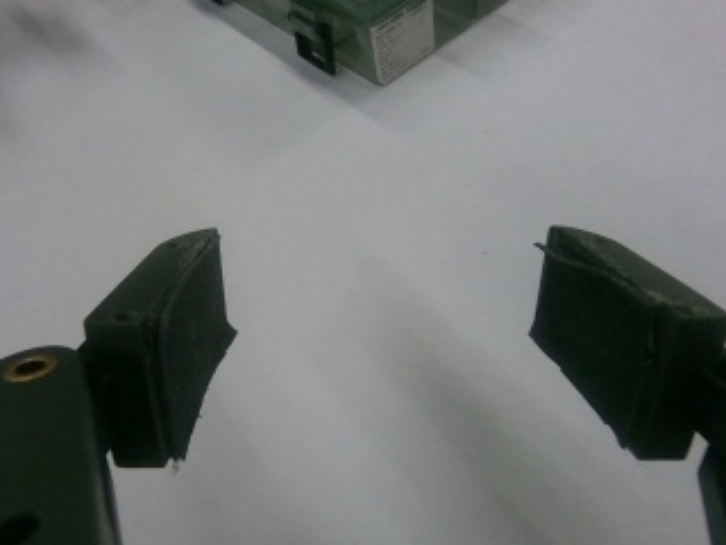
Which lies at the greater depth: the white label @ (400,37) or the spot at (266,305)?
The more distant is the white label @ (400,37).
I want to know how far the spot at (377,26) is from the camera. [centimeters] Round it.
That's 21 centimeters.
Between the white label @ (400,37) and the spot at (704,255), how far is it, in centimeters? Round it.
Close to 15 centimeters.
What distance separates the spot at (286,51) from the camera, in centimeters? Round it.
It's about 26 centimeters away.
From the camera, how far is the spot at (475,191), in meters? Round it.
Somewhere near 0.19 meters.
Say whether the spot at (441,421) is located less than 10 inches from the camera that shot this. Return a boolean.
True
